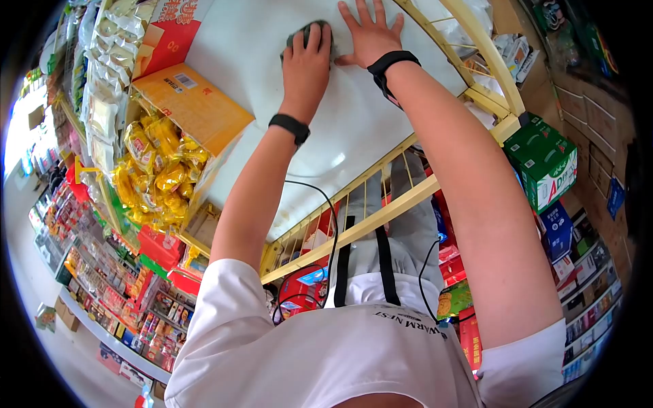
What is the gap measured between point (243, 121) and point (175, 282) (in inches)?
22.77

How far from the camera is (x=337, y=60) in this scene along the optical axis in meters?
0.345

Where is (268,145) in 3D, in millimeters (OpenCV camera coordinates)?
(-74, -63, 272)

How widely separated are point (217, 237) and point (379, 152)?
0.378m

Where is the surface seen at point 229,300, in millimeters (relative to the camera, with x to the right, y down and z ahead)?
(-101, 117, 186)

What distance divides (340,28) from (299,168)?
34.9 cm

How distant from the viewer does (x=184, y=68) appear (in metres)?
0.360

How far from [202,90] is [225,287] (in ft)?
1.338

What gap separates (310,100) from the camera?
0.318 m

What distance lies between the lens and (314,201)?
0.601m

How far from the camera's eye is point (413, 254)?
0.522 m

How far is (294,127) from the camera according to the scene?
0.309 m

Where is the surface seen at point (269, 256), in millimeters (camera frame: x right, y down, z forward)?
(-202, 245, 746)

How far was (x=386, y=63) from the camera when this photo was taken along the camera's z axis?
0.682 feet

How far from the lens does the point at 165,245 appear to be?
0.627 meters

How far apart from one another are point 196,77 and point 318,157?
0.366 metres

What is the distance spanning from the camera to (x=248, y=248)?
251 millimetres
